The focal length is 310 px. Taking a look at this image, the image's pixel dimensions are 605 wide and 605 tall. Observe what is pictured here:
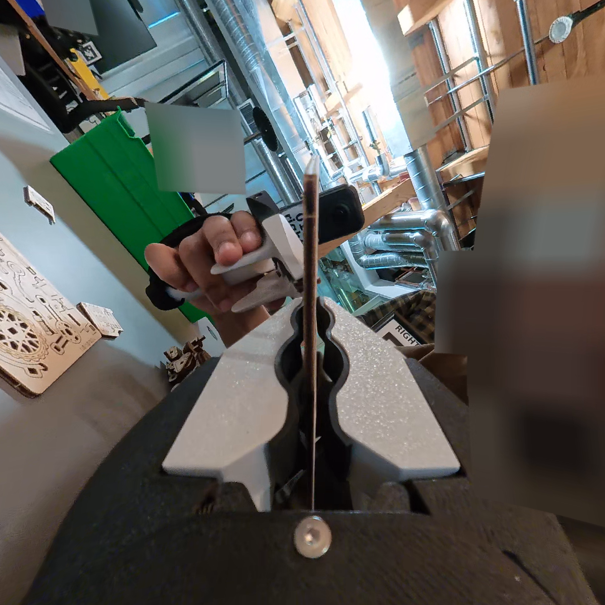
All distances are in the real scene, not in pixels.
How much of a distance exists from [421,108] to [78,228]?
295.5 centimetres

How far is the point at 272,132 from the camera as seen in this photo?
319.8 cm

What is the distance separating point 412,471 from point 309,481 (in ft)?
0.459

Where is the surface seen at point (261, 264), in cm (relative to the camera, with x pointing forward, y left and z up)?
(25.7, 3.2, 2.9)

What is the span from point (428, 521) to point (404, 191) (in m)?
3.568

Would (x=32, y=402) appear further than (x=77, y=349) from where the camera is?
No

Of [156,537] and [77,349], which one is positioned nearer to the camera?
[156,537]

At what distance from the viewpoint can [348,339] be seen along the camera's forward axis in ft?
0.331

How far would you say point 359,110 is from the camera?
4041mm

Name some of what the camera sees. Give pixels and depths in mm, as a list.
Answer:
- thin laser-cut wooden sheet [310,261]: 90 mm
- green bin [116,196]: 422 mm
- gear-patterned sheet [0,316]: 148 mm
- grey table [8,456]: 108 mm
- small assembled wooden model [184,356]: 282 mm

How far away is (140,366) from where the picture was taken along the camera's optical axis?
24.5 centimetres

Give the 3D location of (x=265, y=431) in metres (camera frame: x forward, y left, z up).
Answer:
(0.070, 0.008, -0.030)

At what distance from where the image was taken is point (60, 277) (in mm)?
229

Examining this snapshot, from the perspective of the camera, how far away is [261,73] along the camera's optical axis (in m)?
4.866

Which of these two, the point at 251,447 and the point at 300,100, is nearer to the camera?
the point at 251,447

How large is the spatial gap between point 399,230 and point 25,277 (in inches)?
136.57

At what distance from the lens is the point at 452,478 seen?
59 millimetres

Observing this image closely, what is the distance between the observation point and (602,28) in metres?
1.910
